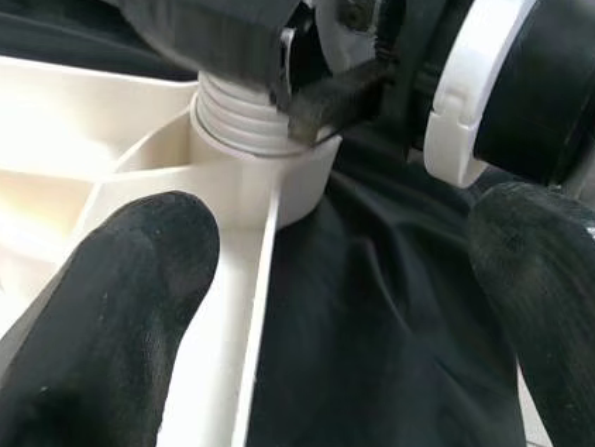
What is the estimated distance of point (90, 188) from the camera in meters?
0.17

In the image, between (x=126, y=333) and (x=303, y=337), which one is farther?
(x=303, y=337)

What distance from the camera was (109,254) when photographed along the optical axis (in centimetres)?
7.2

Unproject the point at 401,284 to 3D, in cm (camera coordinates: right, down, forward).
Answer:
(3.7, 2.1, 20.3)

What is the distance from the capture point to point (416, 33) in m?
0.12

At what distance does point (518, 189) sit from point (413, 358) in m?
0.11

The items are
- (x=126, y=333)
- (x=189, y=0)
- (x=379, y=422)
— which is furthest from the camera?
(x=379, y=422)

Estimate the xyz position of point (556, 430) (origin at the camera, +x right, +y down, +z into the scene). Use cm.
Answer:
(3.4, 2.7, 7.6)

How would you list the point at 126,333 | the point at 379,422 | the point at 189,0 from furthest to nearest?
the point at 379,422
the point at 189,0
the point at 126,333

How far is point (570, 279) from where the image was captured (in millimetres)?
70

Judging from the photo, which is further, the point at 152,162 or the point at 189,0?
the point at 152,162

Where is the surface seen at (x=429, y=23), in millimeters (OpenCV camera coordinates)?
(29, -44, 122)

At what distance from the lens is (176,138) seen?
0.19 meters

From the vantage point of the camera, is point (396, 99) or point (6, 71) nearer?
point (396, 99)

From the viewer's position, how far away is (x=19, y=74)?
0.656 ft

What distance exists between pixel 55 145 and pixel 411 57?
0.14m

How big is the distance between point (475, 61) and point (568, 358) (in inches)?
2.46

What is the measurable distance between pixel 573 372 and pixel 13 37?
26.3 centimetres

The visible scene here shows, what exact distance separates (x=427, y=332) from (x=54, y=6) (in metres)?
0.23

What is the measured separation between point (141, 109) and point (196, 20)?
0.295 feet

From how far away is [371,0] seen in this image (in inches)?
4.84

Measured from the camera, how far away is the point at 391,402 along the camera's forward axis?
0.17 metres

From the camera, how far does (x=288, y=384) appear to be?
166mm
